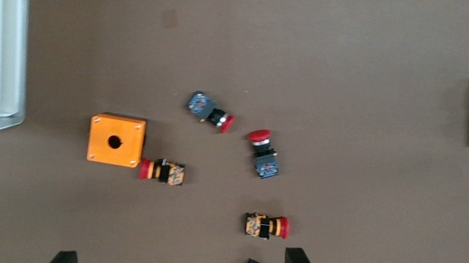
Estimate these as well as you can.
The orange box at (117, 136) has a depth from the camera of 0.55 metres.
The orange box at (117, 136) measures 0.08 metres across.
